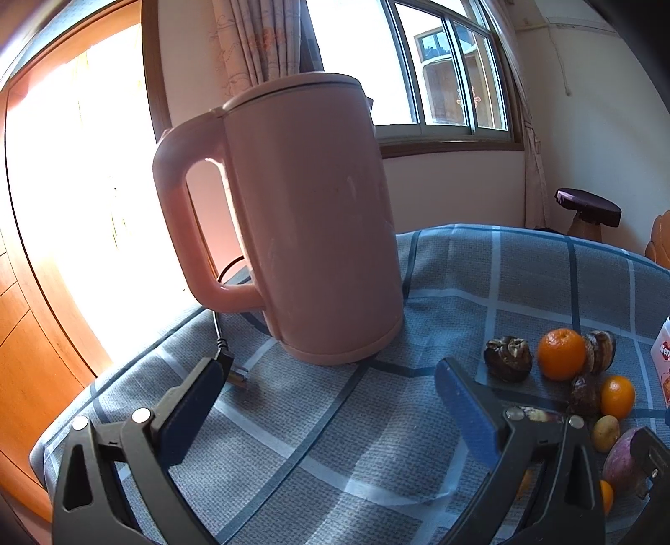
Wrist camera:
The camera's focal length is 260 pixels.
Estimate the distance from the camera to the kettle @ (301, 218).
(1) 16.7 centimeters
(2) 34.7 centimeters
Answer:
1
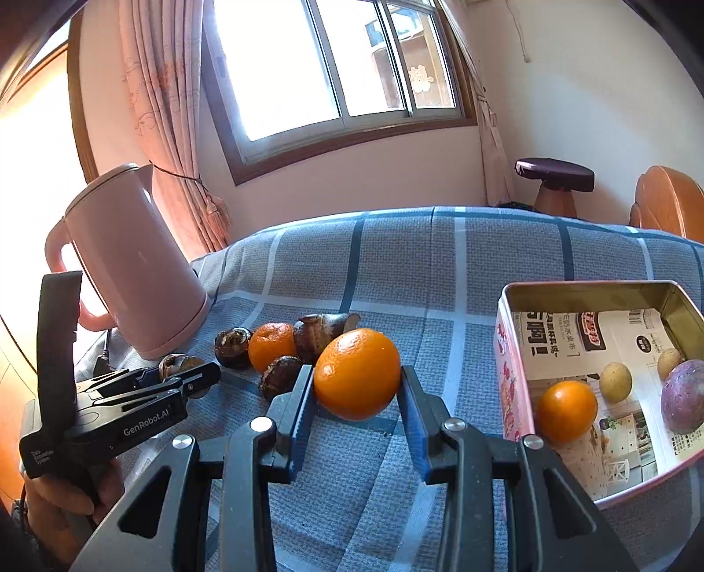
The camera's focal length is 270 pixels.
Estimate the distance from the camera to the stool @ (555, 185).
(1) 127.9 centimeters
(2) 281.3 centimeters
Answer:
1
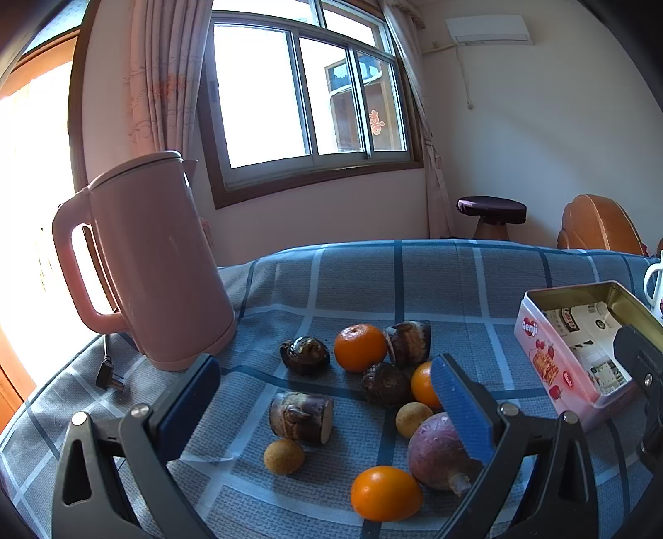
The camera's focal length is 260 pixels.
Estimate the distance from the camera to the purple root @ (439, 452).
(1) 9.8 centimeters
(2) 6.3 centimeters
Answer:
1
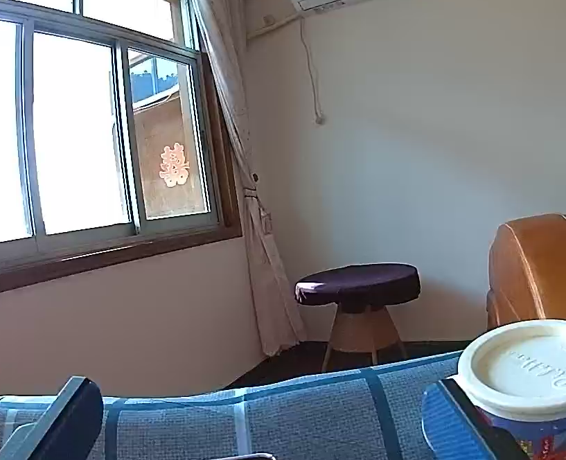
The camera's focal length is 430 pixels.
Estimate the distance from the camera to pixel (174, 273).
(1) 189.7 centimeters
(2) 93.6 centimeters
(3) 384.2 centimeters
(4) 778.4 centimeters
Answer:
1
